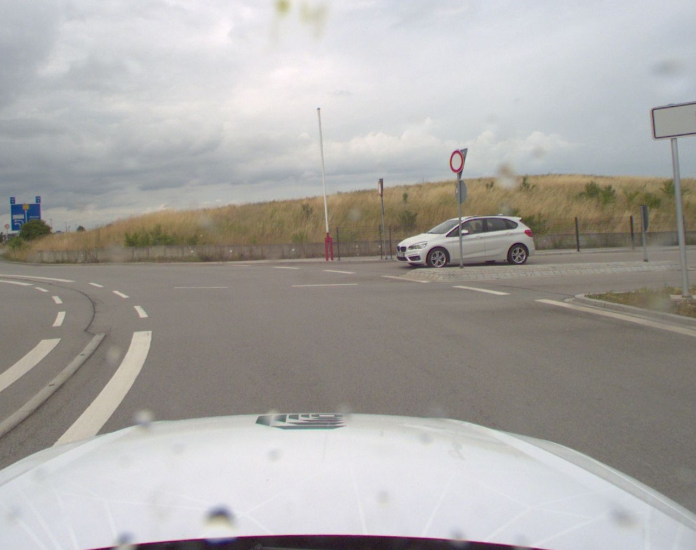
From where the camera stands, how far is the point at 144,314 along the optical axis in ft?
30.4

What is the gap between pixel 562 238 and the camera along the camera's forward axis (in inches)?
1054

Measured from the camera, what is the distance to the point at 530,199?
38.9 metres

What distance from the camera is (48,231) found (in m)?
59.4

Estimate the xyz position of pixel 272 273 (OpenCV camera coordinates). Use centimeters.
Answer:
(-250, -8, 1704)

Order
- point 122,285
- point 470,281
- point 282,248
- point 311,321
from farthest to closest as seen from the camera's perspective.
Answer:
point 282,248
point 122,285
point 470,281
point 311,321

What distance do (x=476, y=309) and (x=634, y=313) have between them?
7.15ft

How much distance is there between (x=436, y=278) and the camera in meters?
13.5

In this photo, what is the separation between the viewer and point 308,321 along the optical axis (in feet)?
26.9

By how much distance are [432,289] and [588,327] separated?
4485mm

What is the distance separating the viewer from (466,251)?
1651cm

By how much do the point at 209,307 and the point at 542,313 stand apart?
225 inches

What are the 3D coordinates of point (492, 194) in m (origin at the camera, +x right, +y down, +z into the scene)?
(9.97, -5.73, 38.53)

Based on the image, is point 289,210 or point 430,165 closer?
point 430,165

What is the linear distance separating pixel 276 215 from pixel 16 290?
800 inches

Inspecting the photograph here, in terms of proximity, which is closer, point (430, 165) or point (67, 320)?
point (67, 320)

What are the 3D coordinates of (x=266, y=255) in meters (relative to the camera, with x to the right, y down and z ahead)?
(-4.02, -0.97, 25.23)

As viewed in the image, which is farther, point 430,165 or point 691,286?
point 430,165

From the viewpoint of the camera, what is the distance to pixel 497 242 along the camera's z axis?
16775mm

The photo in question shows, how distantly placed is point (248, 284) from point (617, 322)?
8.76 metres

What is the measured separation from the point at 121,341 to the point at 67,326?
1835mm

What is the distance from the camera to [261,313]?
8.94 m

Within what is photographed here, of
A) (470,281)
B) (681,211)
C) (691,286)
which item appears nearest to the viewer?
(691,286)
